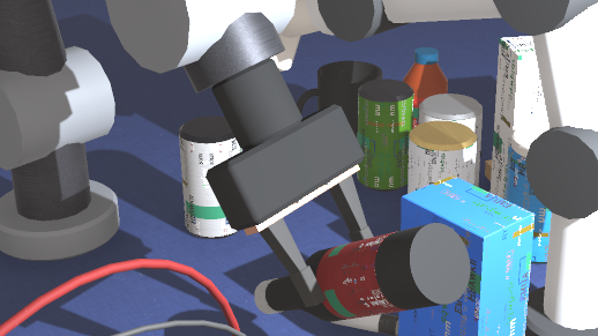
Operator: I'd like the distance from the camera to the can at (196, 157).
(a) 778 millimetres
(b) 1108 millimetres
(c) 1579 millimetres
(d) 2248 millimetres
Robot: b
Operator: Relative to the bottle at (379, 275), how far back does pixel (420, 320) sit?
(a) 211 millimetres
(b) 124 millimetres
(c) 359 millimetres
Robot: b
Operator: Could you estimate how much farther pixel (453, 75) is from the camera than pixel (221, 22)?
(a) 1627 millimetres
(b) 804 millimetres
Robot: b
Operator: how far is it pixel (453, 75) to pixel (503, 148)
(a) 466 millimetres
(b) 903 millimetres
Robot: a
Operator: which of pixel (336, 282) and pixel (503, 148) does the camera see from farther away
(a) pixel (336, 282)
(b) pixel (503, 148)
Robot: b
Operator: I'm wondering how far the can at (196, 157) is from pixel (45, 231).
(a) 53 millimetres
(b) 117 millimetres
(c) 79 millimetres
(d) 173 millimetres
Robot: d
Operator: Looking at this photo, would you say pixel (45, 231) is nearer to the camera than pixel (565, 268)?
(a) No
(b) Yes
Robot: a
